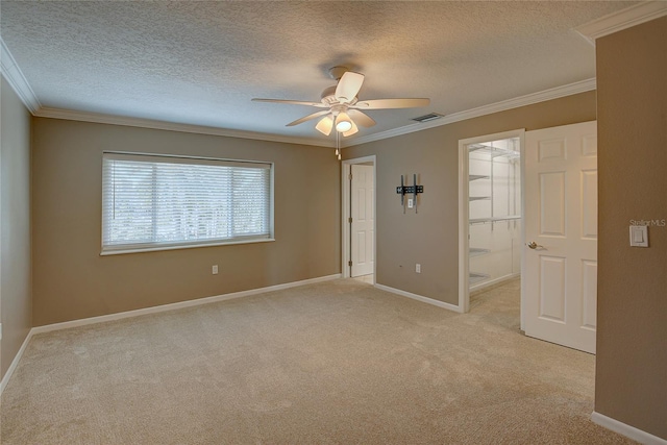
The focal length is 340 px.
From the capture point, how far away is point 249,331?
137 inches

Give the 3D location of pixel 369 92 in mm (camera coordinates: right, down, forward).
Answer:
(326, -1180, 3066)

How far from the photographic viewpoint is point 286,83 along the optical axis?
2.84 metres

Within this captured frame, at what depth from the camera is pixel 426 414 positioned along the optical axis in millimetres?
2088

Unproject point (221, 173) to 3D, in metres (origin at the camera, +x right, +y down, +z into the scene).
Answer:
(-1.56, -0.68, 4.71)

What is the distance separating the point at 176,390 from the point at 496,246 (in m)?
4.91

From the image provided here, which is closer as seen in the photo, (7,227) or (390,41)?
(390,41)

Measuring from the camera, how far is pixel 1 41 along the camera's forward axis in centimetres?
207

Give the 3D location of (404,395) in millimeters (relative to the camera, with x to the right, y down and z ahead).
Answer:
(483, 1172, 2293)

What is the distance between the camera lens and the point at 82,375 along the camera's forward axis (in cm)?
259

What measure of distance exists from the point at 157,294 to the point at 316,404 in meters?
2.87

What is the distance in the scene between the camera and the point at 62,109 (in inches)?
138

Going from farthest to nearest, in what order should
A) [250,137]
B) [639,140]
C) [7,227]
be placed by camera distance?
[250,137]
[7,227]
[639,140]

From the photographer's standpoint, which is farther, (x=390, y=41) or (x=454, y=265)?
(x=454, y=265)

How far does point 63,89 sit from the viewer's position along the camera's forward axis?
9.59 ft

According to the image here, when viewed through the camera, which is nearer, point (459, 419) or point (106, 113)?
point (459, 419)

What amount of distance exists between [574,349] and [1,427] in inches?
164

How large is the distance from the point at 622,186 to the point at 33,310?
5076mm

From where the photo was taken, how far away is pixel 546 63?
2.50 meters

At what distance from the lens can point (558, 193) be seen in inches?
120

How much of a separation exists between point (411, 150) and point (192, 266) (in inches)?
129

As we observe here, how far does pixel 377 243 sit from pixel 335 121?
110 inches

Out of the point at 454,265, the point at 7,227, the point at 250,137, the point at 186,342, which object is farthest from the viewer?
the point at 250,137
